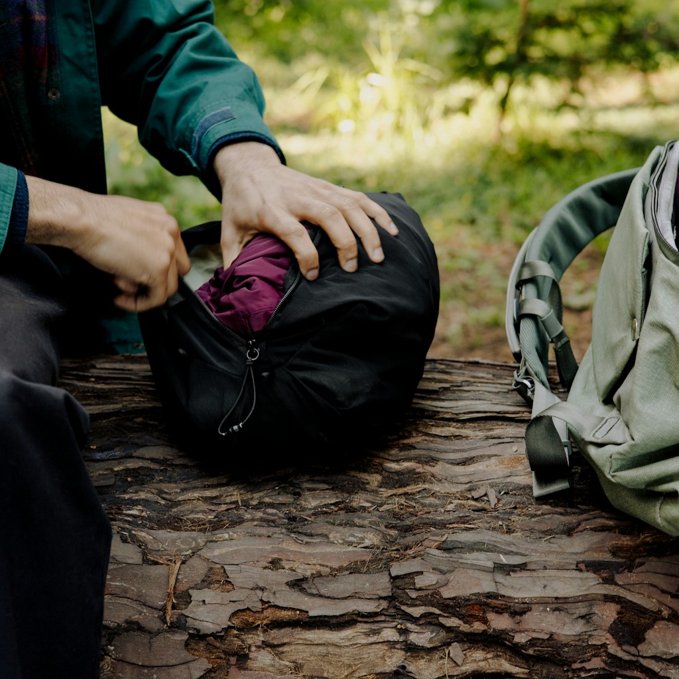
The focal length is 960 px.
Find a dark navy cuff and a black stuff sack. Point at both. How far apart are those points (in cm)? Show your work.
Dark navy cuff: pixel (225, 142), depth ≈ 100.1 cm
Black stuff sack: pixel (294, 340), depth ≈ 86.8 cm
Offset across the image ≈ 22.1 cm
Depth offset = 100.1 - 86.8 = 13.3 cm
Straight-line distance = sqrt(offset across the image^2 + depth offset^2) = sqrt(22.1^2 + 13.3^2) = 25.8 cm
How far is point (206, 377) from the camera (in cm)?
89.0
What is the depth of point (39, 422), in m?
0.704
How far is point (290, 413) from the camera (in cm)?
87.4
